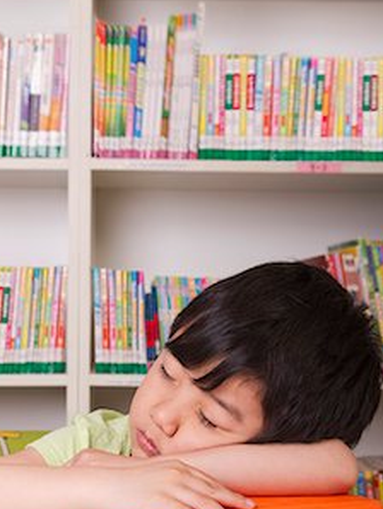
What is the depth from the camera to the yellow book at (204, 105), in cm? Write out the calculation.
Edges: (206, 54), (199, 155)
True span parallel to the image plane ≈ 21.3 cm
Apparent span = sqrt((206 - 199)^2 + (155 - 54)^2) = 101 px
Focal length ≈ 960 px
Depth = focal length * true span / apparent span = 960 * 21.3 / 101 = 202.5 cm
